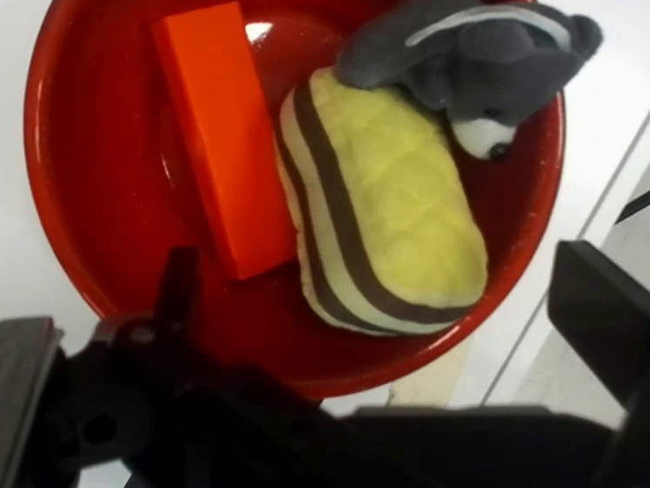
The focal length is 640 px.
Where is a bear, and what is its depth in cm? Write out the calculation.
Location: (470, 61)
Edge pixels: (391, 10), (553, 98)
Size in pixels = sqrt((553 - 391)^2 + (98 - 10)^2) = 184 px
Physical size ≈ 5.2 cm
Distance from the camera = focal length * physical size / size in pixels = 640 * 5.2 / 184 = 18.1 cm
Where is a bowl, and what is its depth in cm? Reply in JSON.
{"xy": [89, 174], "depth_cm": 20.8}
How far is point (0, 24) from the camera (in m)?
0.233
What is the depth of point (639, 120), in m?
0.253
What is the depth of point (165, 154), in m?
0.240
